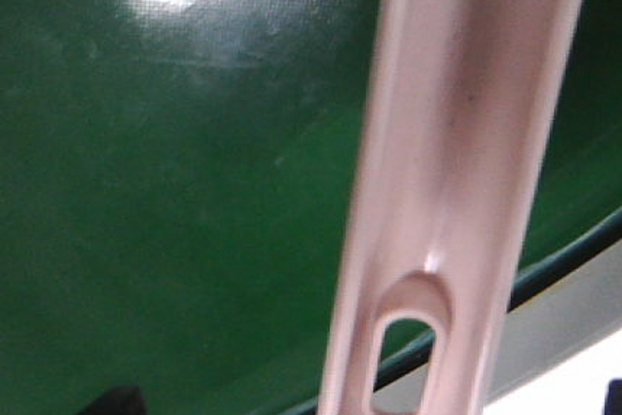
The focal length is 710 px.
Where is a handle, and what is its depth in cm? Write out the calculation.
Position in the image: (478, 10)
Endpoints: (350, 206), (520, 248)
Apparent size = sqrt((520 - 350)**2 + (248 - 206)**2) = 175 px
Physical size ~ 3.0 cm
Distance from the camera = focal length * physical size / apparent size = 710 * 3.0 / 175 = 12.2 cm
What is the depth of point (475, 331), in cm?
13.2
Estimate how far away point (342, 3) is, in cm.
18.0
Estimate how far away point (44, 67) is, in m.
0.200
